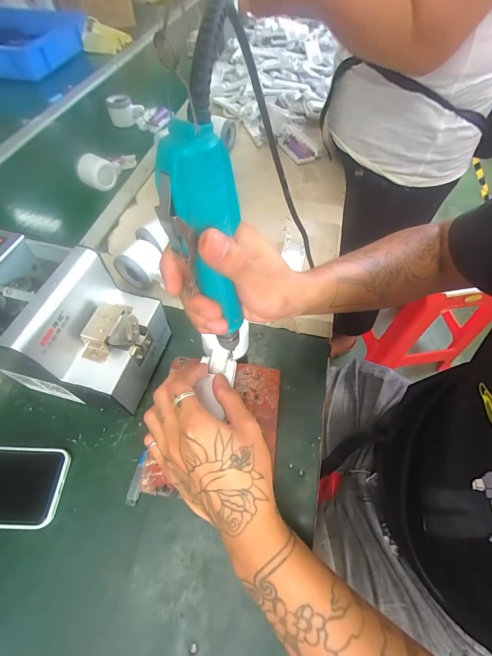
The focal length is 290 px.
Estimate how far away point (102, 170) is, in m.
0.57
